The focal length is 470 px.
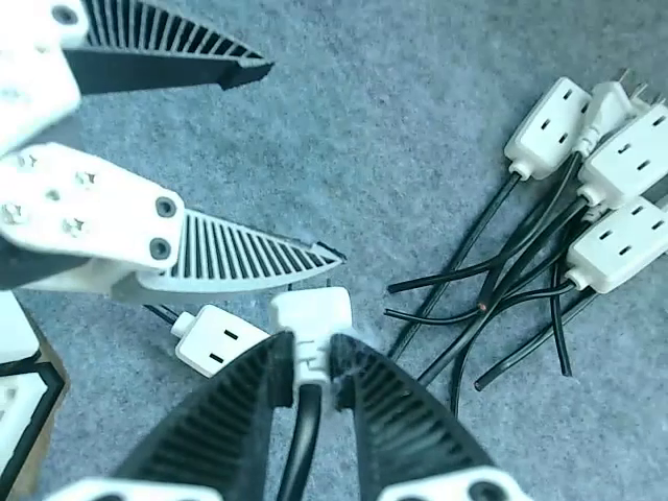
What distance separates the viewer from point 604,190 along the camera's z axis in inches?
9.27

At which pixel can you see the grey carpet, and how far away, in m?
(416, 125), 0.262 m

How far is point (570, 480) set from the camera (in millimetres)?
240

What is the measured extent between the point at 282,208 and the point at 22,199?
148mm

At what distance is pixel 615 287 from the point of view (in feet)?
0.858

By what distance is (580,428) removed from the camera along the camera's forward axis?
0.805 ft

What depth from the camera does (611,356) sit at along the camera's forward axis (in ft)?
0.834

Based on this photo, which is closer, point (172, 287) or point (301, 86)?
point (172, 287)

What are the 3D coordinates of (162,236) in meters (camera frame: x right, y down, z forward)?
(-0.047, -0.004, 0.120)

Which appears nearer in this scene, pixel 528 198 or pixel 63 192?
pixel 63 192

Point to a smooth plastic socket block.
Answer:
(215,339)

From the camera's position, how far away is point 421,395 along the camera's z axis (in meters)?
0.099

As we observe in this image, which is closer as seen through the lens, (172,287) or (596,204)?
(172,287)

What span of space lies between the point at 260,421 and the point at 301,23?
0.234m

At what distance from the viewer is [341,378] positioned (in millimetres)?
113

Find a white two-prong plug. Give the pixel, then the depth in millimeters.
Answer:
[307,312], 128 millimeters

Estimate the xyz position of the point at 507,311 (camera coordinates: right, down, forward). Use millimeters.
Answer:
(86, 32, 251)

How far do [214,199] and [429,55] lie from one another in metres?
0.146

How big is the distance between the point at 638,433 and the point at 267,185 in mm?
235

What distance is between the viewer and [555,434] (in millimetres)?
243
